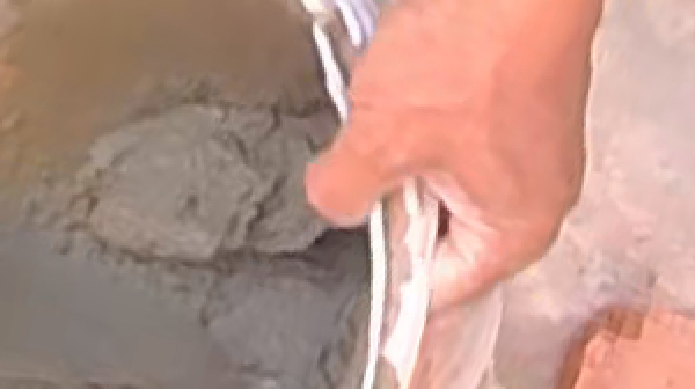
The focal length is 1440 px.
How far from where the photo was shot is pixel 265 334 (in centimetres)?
61.4

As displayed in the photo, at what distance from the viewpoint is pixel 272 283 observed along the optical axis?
62.5 cm

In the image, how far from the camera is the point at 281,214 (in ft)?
1.979

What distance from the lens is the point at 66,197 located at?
618mm

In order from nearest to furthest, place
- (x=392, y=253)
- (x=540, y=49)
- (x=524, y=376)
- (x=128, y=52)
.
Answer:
(x=540, y=49), (x=392, y=253), (x=128, y=52), (x=524, y=376)

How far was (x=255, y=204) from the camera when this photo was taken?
0.598m

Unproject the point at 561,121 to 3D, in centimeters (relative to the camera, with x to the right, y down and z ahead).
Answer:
(6.2, -2.1, 42.8)

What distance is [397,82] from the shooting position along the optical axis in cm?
41.4

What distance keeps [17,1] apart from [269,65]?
0.103 metres

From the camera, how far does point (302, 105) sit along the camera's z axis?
23.80 inches

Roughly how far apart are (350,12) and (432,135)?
7.8cm

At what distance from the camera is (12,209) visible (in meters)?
0.611

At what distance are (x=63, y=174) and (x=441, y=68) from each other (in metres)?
0.257

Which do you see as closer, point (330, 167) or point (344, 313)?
point (330, 167)

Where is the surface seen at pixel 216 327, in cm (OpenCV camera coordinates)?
(-5.6, 5.7, 61.4)

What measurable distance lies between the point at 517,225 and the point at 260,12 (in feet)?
0.578

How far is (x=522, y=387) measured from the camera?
2.330 ft

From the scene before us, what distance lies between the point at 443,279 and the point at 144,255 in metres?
0.201

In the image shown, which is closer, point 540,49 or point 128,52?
point 540,49

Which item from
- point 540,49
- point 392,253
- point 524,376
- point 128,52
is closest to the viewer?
point 540,49

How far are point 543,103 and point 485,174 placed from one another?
26 millimetres

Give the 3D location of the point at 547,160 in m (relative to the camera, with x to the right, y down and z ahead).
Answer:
(0.058, -0.010, 0.428)

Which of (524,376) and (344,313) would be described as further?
(524,376)
